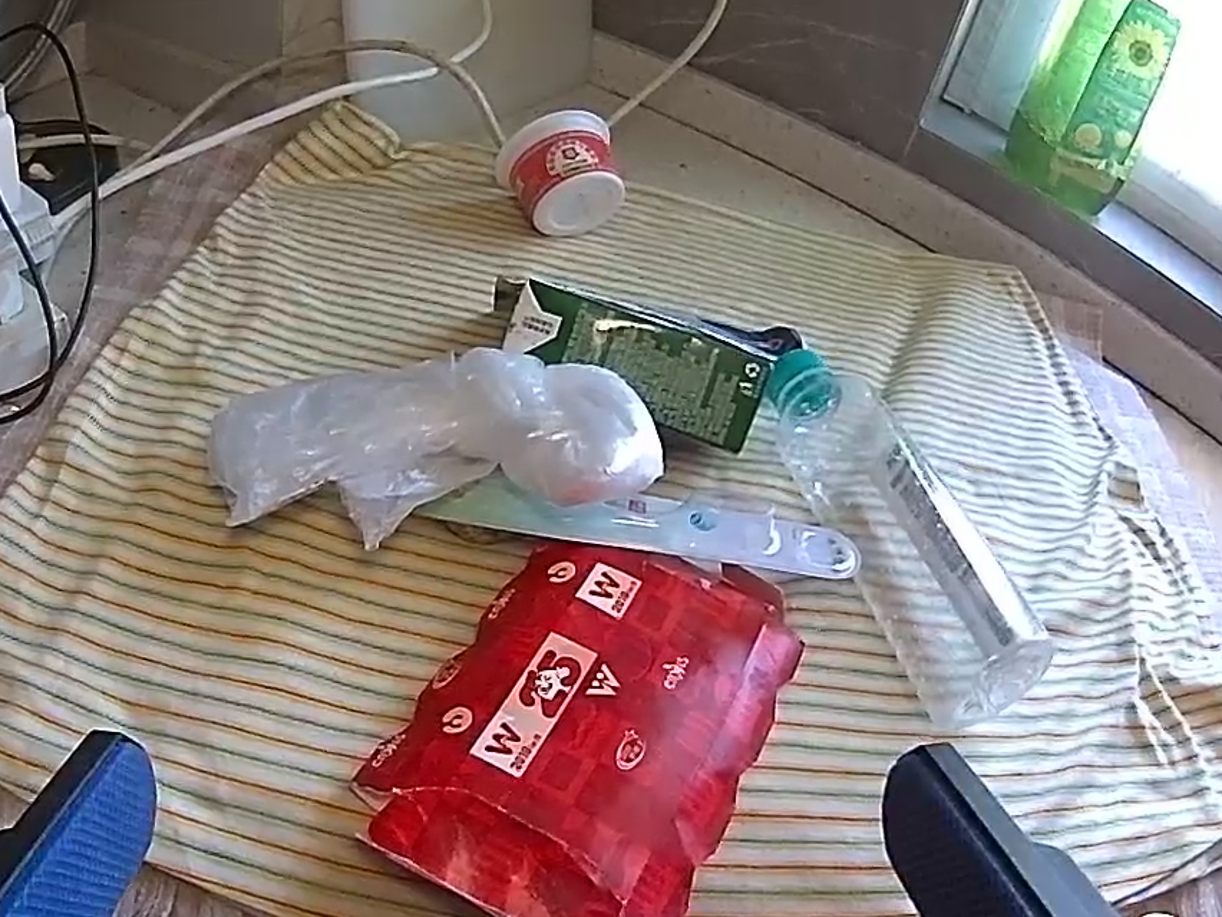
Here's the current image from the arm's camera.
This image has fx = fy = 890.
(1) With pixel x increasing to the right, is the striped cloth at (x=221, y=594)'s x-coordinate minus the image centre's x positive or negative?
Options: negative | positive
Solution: negative
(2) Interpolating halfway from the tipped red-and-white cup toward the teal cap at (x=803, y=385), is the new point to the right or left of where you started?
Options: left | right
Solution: right
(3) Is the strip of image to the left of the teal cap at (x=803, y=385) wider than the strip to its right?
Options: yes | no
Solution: yes
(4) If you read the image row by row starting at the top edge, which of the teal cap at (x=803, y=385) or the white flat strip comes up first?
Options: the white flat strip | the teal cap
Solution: the teal cap
